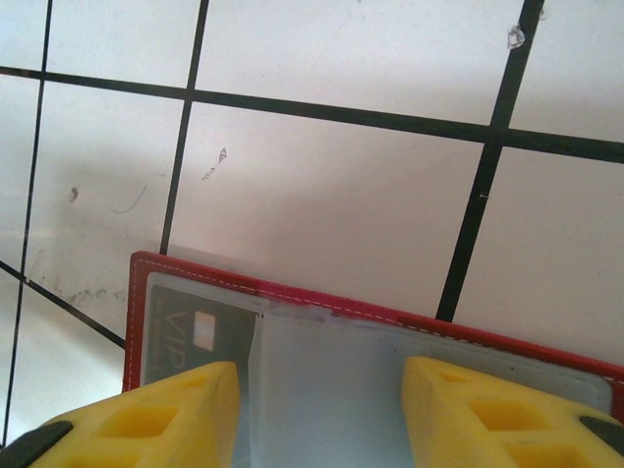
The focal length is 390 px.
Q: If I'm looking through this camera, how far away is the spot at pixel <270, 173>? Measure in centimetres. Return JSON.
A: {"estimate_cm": 11.8}
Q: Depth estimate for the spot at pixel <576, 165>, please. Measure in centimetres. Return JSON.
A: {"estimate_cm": 7.9}
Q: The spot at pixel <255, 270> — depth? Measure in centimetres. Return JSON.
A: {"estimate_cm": 12.1}
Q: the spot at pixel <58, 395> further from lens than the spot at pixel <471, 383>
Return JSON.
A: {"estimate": true}
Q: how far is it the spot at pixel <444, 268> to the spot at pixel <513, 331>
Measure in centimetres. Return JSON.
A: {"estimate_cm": 2.0}
